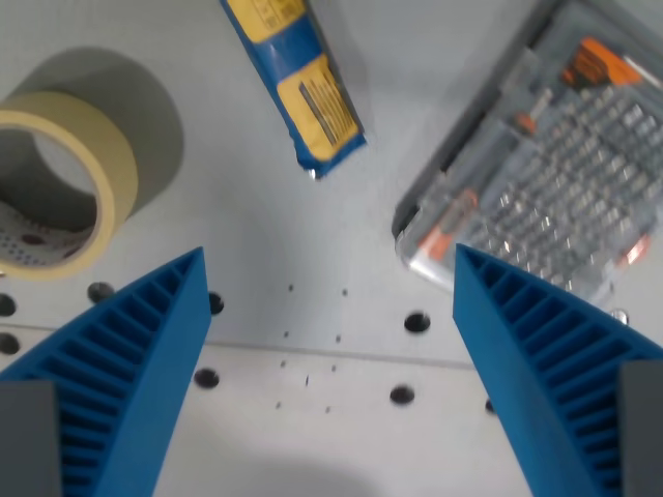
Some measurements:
In camera coordinates, the point at column 277, row 17 has a depth of 0.315 metres.
The point at column 96, row 260 lies at a distance from the point at column 277, row 17 of about 0.195 metres.
The vector from the point at column 509, row 187 to the point at column 261, row 266 has a length of 0.162 metres.
The distance separating the point at column 353, row 98 and the point at column 51, row 250 is roughly 0.197 metres.
Relative to the camera, the point at column 51, row 250 sits at a depth of 0.368 metres.
The point at column 152, row 93 is at a depth of 0.360 metres.
